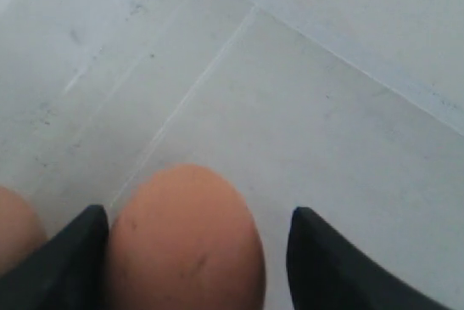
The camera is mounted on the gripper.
the brown egg located at (185,271) fingertip range ... 1 inch
